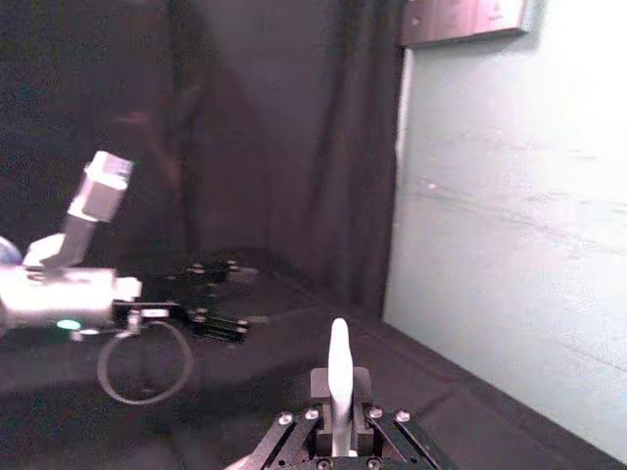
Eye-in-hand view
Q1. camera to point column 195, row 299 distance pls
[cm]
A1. 40.6 cm

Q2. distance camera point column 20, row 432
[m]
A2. 0.367 m

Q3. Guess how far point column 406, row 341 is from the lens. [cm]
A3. 56.8 cm

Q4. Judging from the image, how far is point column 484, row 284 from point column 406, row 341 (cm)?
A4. 32.5 cm

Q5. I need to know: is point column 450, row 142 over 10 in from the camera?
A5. yes

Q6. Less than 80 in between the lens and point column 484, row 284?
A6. yes

